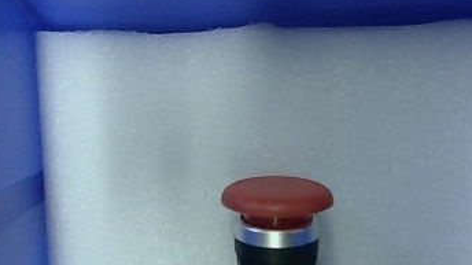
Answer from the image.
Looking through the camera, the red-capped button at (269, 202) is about 20.6 cm away.
